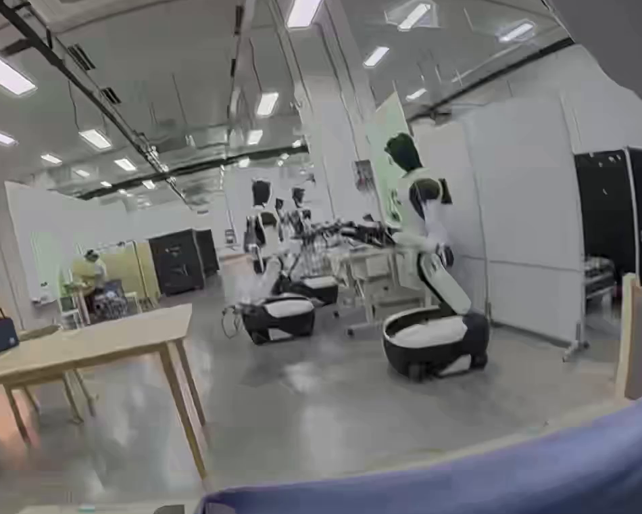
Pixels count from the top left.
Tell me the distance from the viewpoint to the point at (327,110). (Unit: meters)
Estimated at 5.740 m.

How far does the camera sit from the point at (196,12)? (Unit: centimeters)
550.5 cm from the camera.

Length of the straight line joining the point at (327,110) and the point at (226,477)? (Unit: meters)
My estimate is 5.323 m.

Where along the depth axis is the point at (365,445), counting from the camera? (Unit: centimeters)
I'd say 176.5 cm.

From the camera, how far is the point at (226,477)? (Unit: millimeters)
The camera is 1564 mm from the point at (226,477).

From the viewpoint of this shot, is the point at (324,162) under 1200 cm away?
yes

